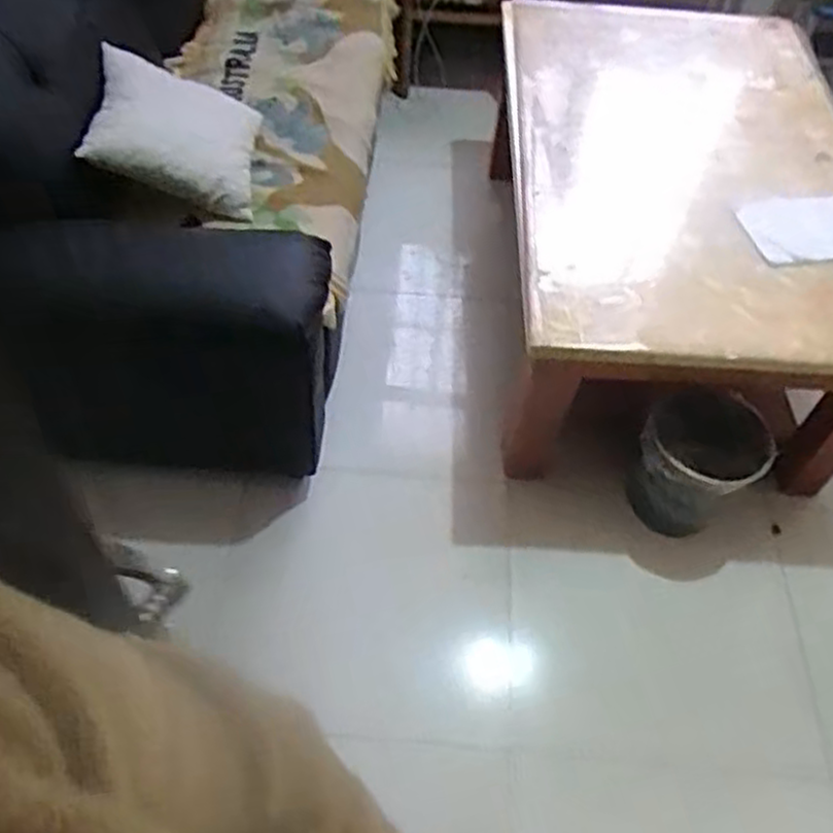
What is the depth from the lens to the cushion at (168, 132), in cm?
146.3
